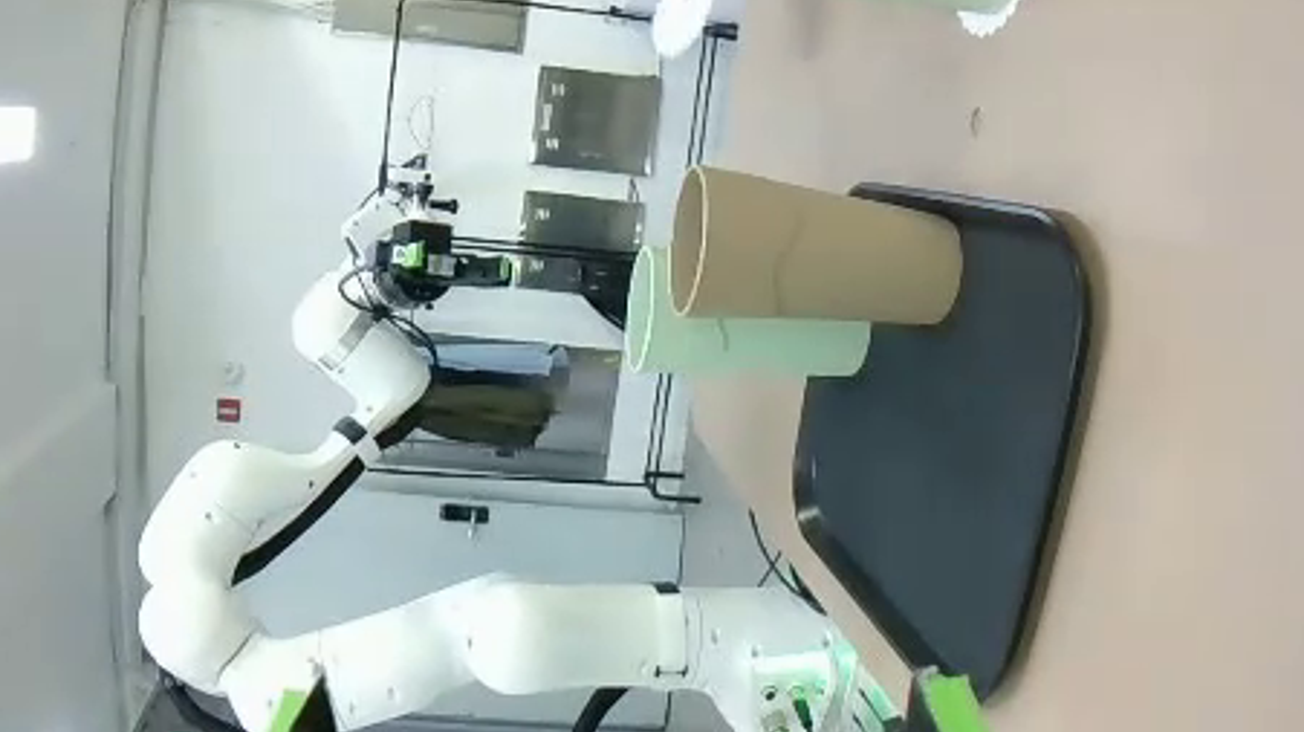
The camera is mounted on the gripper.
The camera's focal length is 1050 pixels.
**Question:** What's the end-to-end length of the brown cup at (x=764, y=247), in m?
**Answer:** 0.168

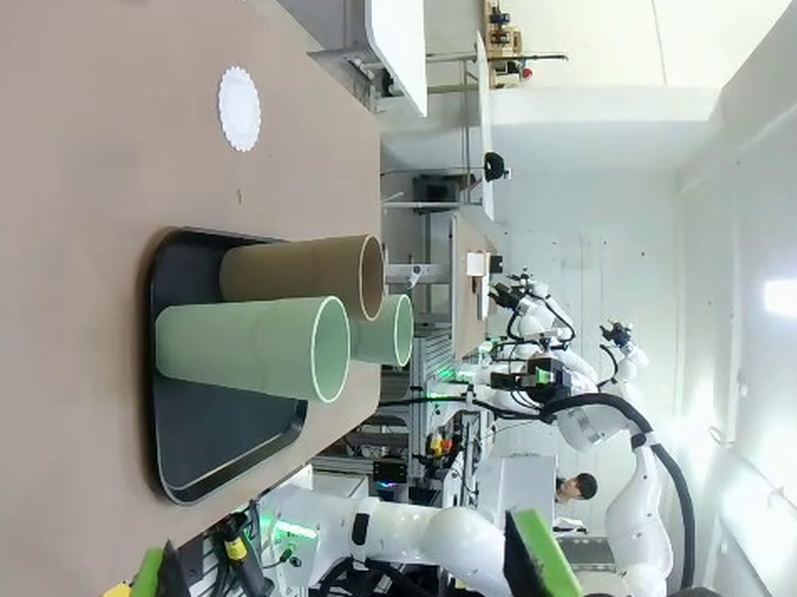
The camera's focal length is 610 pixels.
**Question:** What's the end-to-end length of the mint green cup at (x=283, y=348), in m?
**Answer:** 0.161

